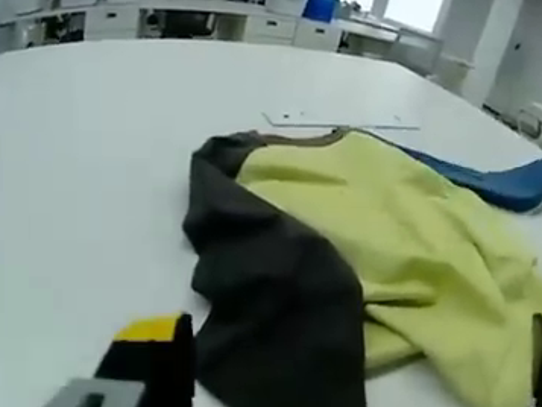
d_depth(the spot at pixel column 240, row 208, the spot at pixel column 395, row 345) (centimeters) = 6.1
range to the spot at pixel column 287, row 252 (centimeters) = 21.0
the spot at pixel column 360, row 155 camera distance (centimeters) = 37.0
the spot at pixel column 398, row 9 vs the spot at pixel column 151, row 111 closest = spot at pixel column 151, row 111
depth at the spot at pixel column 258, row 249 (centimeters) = 21.3
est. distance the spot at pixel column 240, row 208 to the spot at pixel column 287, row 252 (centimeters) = 4.9
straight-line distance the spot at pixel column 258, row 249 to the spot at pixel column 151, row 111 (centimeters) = 31.2
